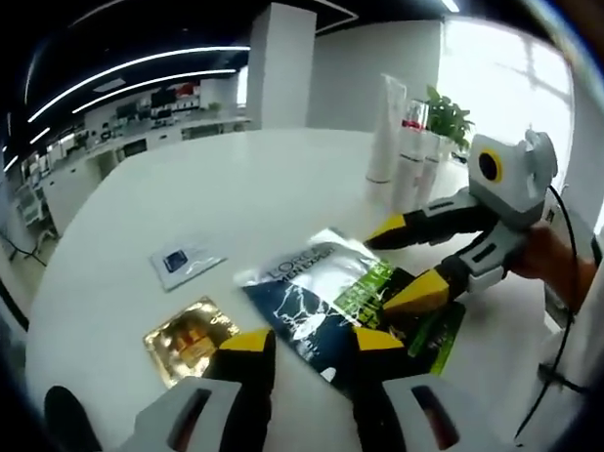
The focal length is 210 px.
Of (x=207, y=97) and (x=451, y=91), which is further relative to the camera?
(x=207, y=97)

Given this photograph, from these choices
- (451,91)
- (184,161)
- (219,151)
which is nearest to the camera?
(184,161)

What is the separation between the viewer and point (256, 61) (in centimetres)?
210.1

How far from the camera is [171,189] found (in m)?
0.303

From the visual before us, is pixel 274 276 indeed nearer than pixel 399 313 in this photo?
No

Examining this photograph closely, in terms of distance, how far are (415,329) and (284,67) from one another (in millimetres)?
2929

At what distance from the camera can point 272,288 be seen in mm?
147

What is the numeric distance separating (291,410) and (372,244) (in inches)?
6.31

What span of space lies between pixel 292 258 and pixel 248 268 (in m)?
0.039

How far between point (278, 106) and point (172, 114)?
9.587 feet

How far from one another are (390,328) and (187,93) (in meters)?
5.336

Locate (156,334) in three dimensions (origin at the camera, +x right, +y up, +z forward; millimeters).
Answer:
(-102, -73, 103)

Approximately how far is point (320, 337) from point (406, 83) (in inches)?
111.39

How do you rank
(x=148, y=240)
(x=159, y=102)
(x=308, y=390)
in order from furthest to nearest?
(x=159, y=102)
(x=148, y=240)
(x=308, y=390)

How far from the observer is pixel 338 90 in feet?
8.938

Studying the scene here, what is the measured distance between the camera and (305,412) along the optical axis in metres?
0.076

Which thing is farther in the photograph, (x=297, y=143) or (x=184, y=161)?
(x=297, y=143)

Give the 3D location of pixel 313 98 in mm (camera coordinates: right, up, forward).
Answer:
(183, 2282, 3193)

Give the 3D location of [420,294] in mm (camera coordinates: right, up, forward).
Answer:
(78, -44, 115)

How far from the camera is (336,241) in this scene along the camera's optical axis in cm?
20.1

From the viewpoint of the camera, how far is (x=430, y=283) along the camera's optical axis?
0.116 m

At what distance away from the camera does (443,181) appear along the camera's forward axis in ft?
1.572

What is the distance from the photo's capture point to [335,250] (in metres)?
0.189
